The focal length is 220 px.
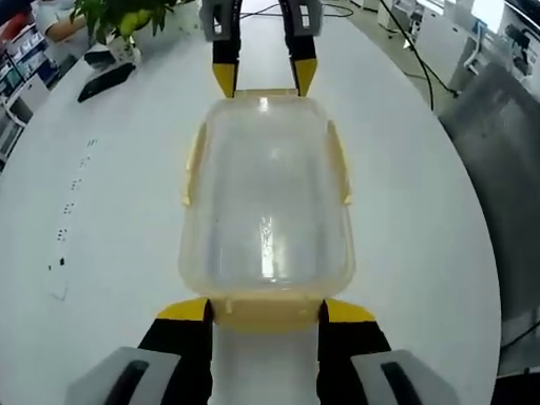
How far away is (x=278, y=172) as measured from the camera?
0.623 feet

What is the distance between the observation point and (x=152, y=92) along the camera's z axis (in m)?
0.330

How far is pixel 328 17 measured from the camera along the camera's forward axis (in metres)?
0.494

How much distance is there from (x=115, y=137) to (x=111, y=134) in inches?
0.76

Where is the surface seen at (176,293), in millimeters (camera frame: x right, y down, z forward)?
(-86, 85, 182)

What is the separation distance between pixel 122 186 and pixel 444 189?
408 millimetres

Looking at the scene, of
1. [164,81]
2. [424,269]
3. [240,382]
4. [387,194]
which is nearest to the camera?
[240,382]

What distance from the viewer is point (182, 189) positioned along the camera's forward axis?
0.754 feet

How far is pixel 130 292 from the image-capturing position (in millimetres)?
181

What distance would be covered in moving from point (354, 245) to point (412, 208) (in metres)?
0.086

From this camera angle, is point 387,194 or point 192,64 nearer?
point 387,194

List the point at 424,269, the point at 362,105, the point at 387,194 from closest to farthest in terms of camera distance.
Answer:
1. the point at 424,269
2. the point at 387,194
3. the point at 362,105

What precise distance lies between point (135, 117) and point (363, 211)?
358mm

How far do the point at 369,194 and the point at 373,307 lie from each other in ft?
0.378

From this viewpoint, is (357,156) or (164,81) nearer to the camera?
(357,156)

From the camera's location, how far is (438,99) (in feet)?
4.975

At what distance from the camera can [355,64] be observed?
34.4 centimetres

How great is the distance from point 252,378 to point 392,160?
274 mm

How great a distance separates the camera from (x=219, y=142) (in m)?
0.209

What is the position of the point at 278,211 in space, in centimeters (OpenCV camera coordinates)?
(0.7, 0.7, 17.5)

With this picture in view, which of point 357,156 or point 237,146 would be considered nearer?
point 237,146

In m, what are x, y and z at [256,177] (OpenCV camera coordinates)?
(-0.011, -0.021, 0.189)

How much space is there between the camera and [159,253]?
199 millimetres
